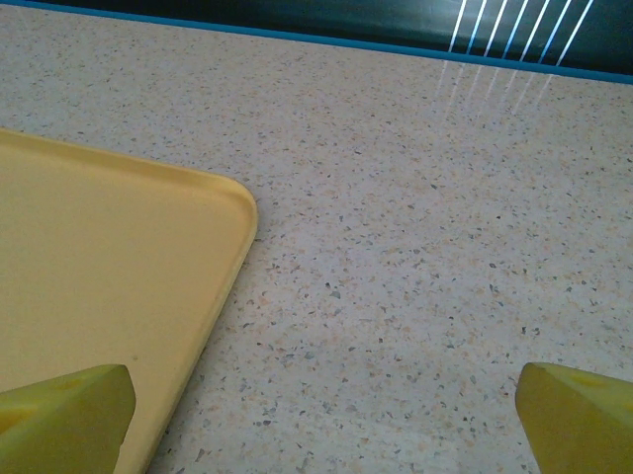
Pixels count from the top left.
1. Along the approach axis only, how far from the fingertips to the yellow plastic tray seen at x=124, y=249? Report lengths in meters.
The approach depth from the fingertips to the yellow plastic tray seen at x=124, y=249 is about 0.114 meters.
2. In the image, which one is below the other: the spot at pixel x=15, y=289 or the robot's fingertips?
The robot's fingertips appear below the spot at pixel x=15, y=289 in the image.
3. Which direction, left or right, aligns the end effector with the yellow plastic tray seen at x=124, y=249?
Aligning the TCP with the yellow plastic tray seen at x=124, y=249 requires a shift to the left.
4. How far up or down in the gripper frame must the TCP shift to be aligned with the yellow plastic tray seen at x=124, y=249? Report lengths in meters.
In the gripper frame, the vertical correction needed to align with the yellow plastic tray seen at x=124, y=249 is 0.023 meters down.
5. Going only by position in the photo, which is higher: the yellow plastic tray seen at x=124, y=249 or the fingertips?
In the photo, the yellow plastic tray seen at x=124, y=249 appears higher than the fingertips.
